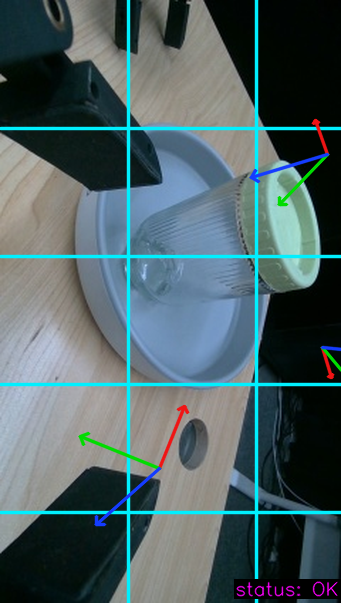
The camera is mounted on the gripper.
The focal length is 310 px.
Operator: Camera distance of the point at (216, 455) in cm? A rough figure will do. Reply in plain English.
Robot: It's about 35 centimeters away.
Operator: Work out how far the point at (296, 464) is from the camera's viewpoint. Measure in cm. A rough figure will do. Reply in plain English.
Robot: Around 168 centimeters.
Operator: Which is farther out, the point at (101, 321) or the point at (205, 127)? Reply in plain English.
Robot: I think the point at (205, 127).
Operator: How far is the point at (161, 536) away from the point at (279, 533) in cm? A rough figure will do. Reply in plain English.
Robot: Roughly 176 centimeters in a straight line.
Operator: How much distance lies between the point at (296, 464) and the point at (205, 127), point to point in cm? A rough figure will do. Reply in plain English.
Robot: Around 181 centimeters.
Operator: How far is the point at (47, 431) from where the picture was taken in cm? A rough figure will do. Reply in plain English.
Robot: Depth: 21 centimeters.
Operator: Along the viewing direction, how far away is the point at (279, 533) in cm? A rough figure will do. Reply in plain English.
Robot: Somewhere near 160 centimeters.
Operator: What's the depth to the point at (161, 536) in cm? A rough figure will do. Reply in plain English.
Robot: Maybe 28 centimeters.
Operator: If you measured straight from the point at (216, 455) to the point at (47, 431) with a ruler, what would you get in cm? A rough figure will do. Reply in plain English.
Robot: Somewhere around 21 centimeters.
